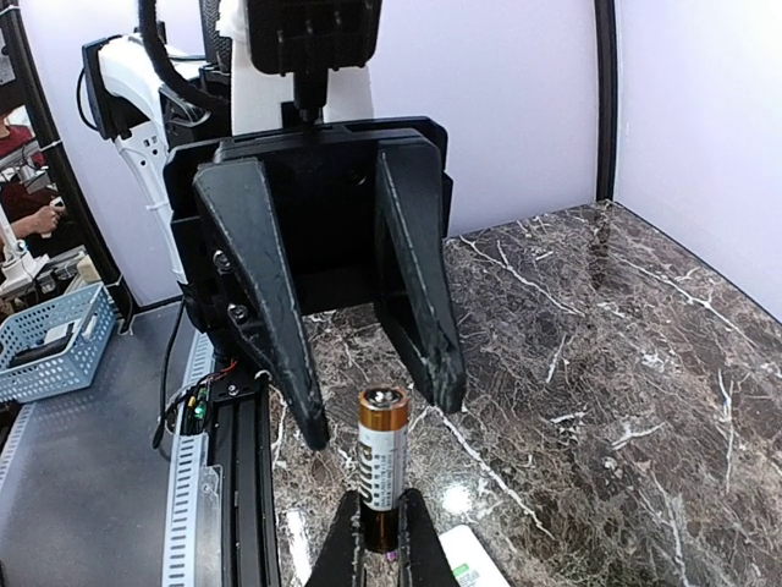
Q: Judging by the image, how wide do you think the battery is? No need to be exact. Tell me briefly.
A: To grasp the battery, the gripper must open about 1 cm.
